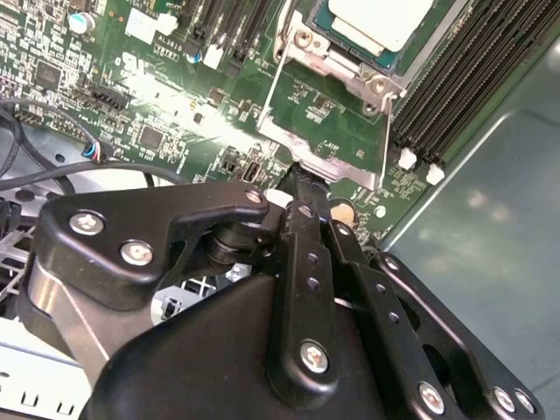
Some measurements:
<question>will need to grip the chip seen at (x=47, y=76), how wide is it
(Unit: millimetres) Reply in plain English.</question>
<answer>The chip seen at (x=47, y=76) is roughly 12mm across.</answer>
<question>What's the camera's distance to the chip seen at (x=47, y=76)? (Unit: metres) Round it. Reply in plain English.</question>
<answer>The estimated depth of the chip seen at (x=47, y=76) from the camera is 0.18m.</answer>
